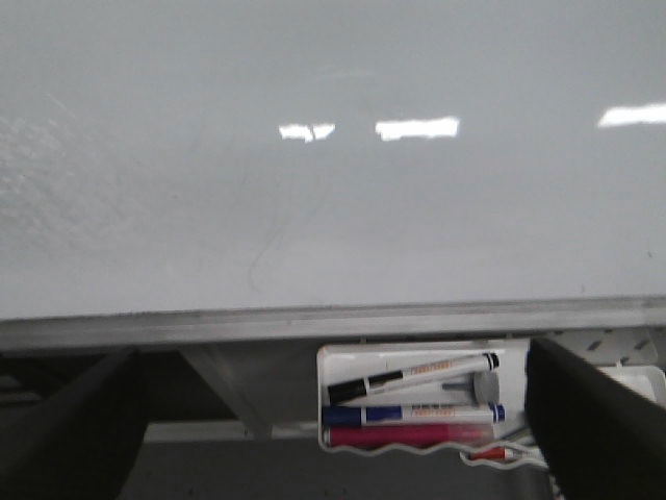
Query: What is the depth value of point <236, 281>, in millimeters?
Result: 287 mm
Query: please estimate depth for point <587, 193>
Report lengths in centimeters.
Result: 26.3 cm
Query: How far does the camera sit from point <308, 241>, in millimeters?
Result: 278 mm
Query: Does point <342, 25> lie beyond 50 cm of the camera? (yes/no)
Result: No
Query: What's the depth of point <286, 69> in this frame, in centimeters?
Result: 24.9 cm
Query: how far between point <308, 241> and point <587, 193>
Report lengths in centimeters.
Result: 14.7 cm
